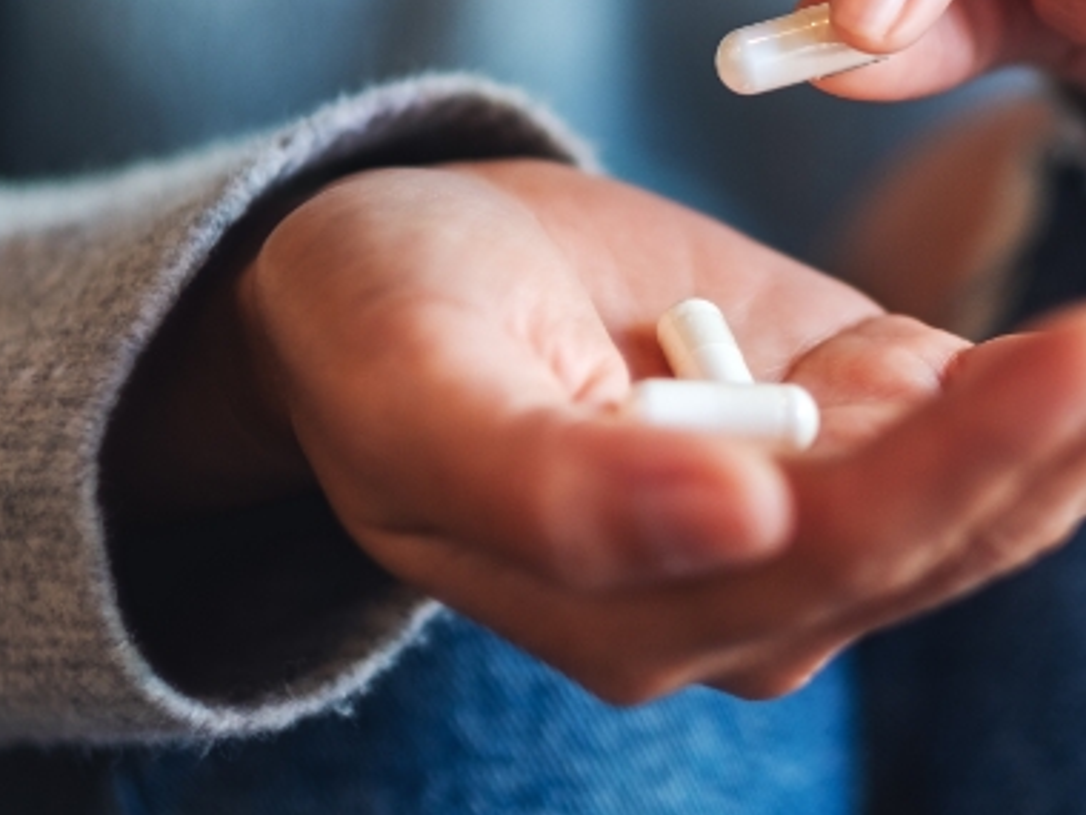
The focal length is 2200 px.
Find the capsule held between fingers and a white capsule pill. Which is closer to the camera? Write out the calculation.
Capsule held between fingers: pixel (787, 52), depth ≈ 26.8 cm
White capsule pill: pixel (730, 410), depth ≈ 22.6 cm
Compare the depths: 22.6 < 26.8
Answer: white capsule pill
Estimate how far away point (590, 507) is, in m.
0.195
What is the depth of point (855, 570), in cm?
19.5
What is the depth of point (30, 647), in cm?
24.9
